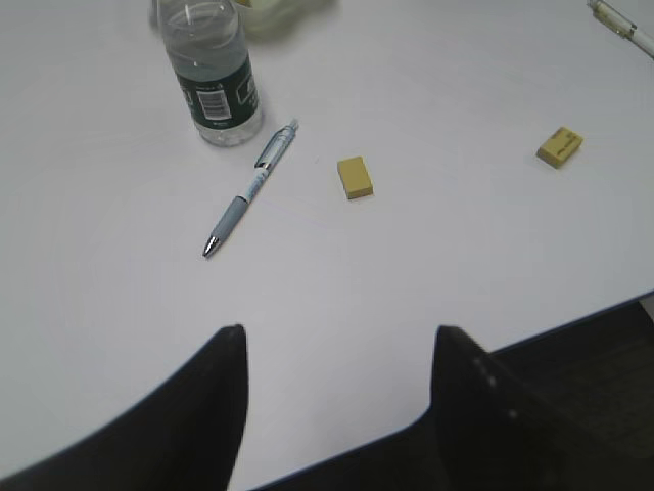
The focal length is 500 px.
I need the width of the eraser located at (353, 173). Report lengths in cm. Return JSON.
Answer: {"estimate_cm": 2.1}
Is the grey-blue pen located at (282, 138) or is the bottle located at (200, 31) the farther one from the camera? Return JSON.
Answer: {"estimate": "grey-blue pen"}
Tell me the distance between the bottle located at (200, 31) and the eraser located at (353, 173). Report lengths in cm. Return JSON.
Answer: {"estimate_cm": 15.3}
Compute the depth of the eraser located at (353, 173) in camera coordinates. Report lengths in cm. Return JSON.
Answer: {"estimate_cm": 40.6}
